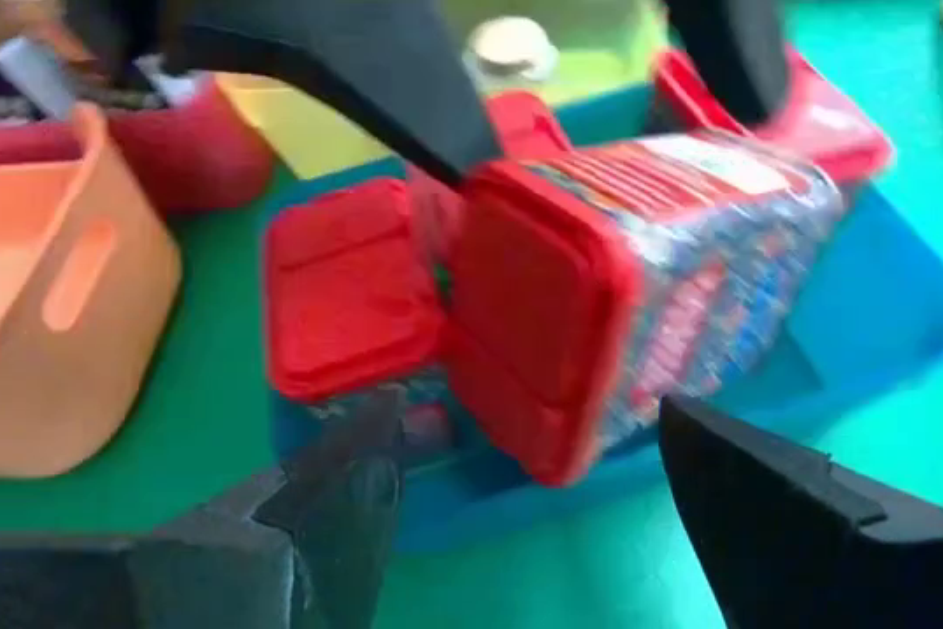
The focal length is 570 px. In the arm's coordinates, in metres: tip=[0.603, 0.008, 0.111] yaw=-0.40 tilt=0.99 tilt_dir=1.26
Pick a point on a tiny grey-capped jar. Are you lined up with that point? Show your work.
Tiny grey-capped jar: at (510, 48)
Where the gripper would land if it went straight down: (540, 430)
Offset right in the picture ≈ -0.004 m
Offset up in the picture ≈ 0.175 m
Picture right, in the arm's axes = (cos(yaw), sin(yaw)) = (cos(-0.40), sin(-0.40)) = (0.921, -0.389)
Picture up, in the arm's axes = (-sin(yaw), cos(yaw)) = (0.389, 0.921)
Move = offset right × picture right + offset up × picture up = -0.004 × (0.921, -0.389) + 0.175 × (0.389, 0.921) = (0.064, 0.163) m
Goal = tip + move = (0.603, 0.008) + (0.064, 0.163) = (0.667, 0.171) m
Length of the move = √(0.064² + 0.163²) = 0.175 m
Lined up (within 0.02 m)? 0.175 ≥ 0.02, so no
